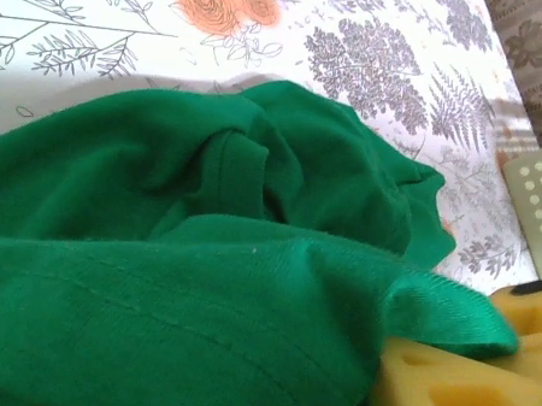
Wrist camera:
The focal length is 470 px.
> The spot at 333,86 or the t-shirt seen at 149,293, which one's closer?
the t-shirt seen at 149,293
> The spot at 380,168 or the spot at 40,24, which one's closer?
the spot at 40,24
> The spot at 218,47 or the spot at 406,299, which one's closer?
the spot at 406,299
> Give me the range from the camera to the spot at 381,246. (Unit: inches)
~9.6 inches
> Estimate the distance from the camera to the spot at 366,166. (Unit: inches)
~9.3 inches
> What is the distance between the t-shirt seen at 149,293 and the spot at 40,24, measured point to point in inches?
~7.0 inches
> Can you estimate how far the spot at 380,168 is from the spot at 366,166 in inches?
~0.7 inches
